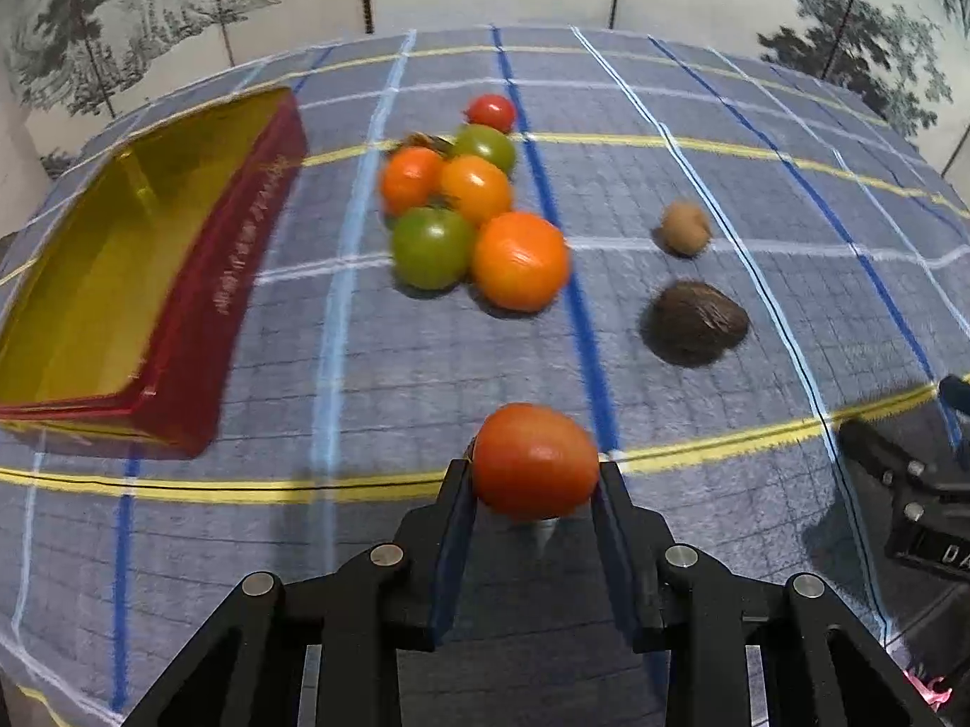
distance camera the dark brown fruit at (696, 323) 15.5 centimetres
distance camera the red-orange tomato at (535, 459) 9.9 centimetres
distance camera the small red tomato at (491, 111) 24.0 centimetres
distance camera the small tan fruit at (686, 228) 19.3 centimetres
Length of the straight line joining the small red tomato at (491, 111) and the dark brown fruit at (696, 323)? 18.7 centimetres
